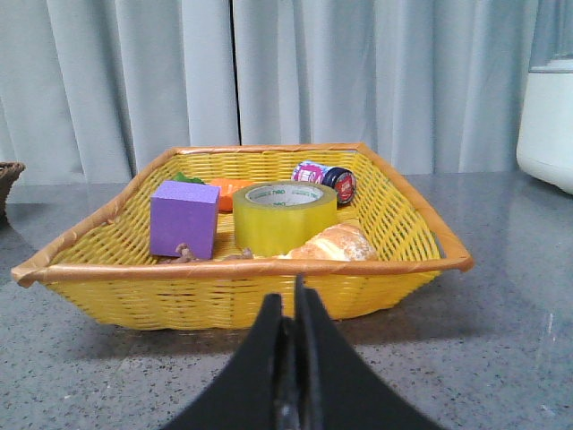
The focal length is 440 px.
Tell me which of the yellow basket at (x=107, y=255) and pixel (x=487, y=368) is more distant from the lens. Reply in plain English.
As for the yellow basket at (x=107, y=255) and pixel (x=487, y=368), the farther away is the yellow basket at (x=107, y=255).
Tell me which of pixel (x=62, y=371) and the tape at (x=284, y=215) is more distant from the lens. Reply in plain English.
As for pixel (x=62, y=371) and the tape at (x=284, y=215), the farther away is the tape at (x=284, y=215).
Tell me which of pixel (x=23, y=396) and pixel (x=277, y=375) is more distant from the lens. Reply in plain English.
As for pixel (x=23, y=396) and pixel (x=277, y=375), the farther away is pixel (x=23, y=396).
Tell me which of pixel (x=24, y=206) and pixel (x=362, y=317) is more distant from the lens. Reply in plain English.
As for pixel (x=24, y=206) and pixel (x=362, y=317), the farther away is pixel (x=24, y=206).
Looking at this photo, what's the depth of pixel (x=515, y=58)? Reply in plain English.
Judging by eye, pixel (x=515, y=58) is 71.1 cm from the camera.
